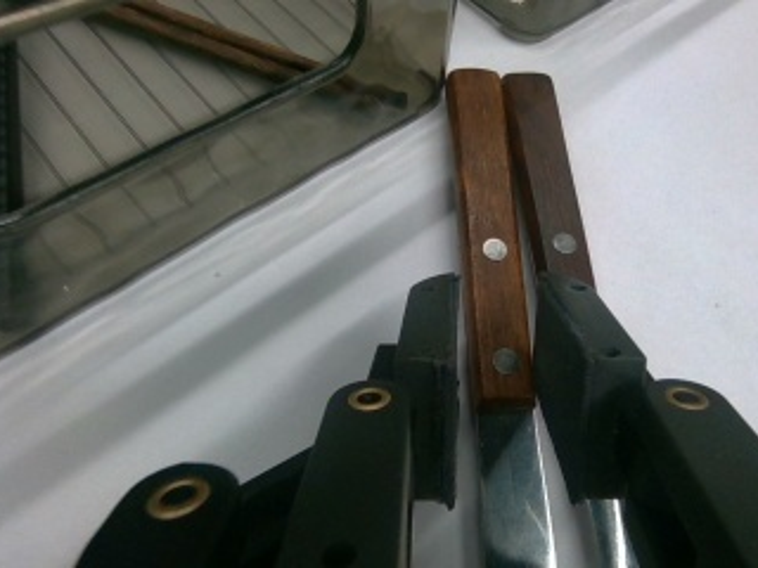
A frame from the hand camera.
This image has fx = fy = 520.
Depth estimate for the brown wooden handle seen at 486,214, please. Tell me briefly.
The z-distance from the camera to the brown wooden handle seen at 486,214 is 11.4 centimeters.
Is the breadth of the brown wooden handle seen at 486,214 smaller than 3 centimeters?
Yes.
